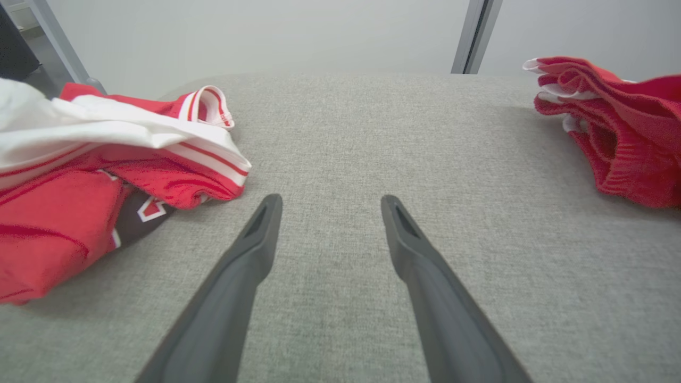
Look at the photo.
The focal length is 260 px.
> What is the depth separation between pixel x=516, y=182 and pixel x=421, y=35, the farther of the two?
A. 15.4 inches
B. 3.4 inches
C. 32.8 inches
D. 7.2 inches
A.
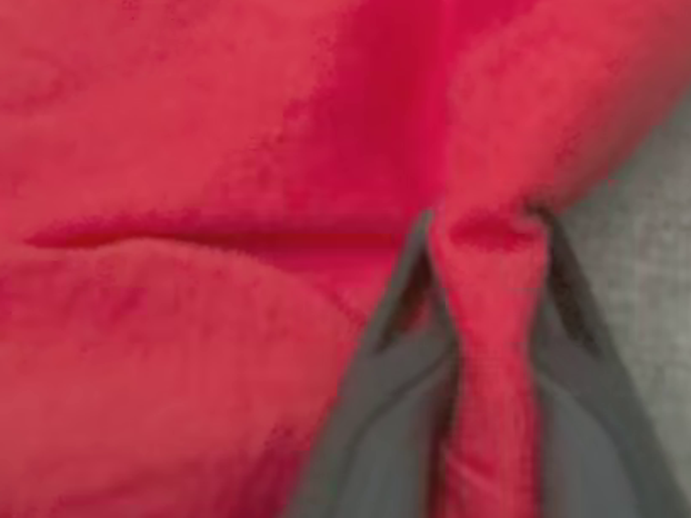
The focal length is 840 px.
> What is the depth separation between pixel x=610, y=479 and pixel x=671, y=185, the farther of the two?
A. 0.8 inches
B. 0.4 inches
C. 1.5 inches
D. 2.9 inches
C.
